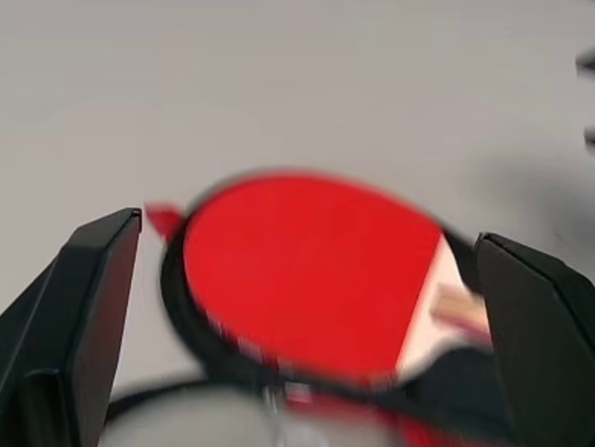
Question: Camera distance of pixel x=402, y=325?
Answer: 30.2 cm

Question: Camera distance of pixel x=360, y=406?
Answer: 27.5 cm

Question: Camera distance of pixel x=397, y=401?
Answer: 27.3 cm

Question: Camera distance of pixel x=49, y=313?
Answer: 8.4 cm

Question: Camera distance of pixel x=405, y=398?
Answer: 27.5 cm

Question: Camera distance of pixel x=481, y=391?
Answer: 28.2 cm

